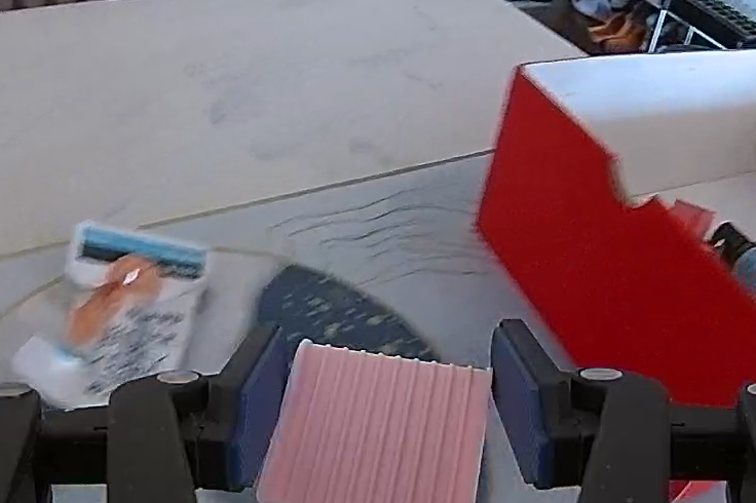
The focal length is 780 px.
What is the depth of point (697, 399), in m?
0.294
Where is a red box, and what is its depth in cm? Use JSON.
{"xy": [603, 254], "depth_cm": 35.1}
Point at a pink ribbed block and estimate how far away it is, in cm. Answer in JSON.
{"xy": [374, 443], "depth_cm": 14.2}
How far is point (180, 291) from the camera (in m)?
0.374
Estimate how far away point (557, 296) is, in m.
0.387
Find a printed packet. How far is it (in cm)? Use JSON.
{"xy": [136, 310], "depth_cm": 35.3}
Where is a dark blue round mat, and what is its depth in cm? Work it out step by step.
Pixel: (336, 310)
Edge pixels: (261, 293), (433, 350)
Size in the image = sqrt((433 - 261)^2 + (350 - 293)^2) = 181 px
Actual size ≈ 9.4 cm
Distance = focal length * actual size / size in the image = 780 * 9.4 / 181 = 40.5 cm
